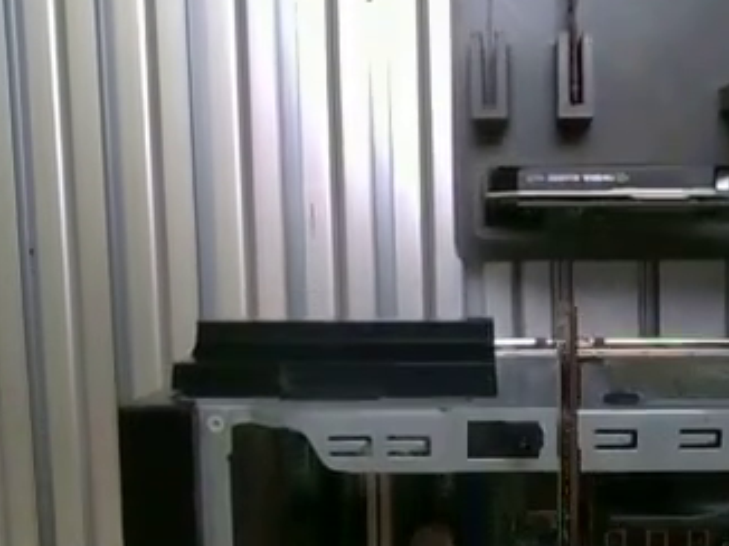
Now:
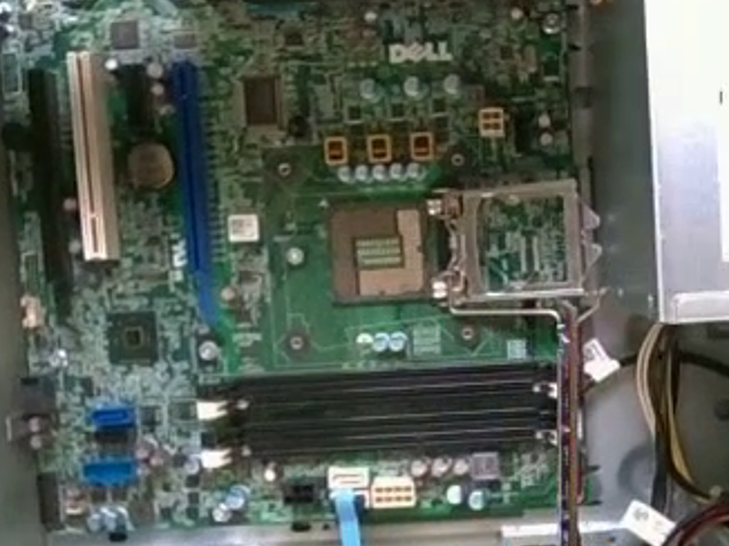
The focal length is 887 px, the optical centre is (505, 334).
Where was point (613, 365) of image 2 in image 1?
out of view
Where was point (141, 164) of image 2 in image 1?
[425, 543]
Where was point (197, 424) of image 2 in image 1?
out of view
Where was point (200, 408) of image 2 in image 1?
out of view
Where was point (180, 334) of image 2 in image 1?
out of view
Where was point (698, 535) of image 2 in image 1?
out of view
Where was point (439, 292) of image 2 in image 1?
out of view
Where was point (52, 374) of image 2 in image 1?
out of view
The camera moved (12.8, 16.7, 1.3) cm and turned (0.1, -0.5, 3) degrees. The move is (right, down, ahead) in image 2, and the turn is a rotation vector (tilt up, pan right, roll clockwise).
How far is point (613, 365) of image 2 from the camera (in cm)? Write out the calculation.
Match in image 1: out of view, so can't triangulate
Depth ≈ 38.9 cm
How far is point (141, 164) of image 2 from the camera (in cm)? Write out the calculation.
Match in image 1: (425, 543)
Lens distortion: small
Without the rotation = (425, 543) rotated by (-0.1, 0.5, -3) degrees = (444, 548)
Shift in y = 548 − 164 = 384 px
Pixels from centre = 548 − 334 = 214 px
Depth = (focal length × move down − pixels from centre × move ahead) / shift = (887 × 16.7 − 214 × 1.3) / 384 = (14812.9 − 278.2) / 384 = 14534.7 / 384 = 37.9 cm
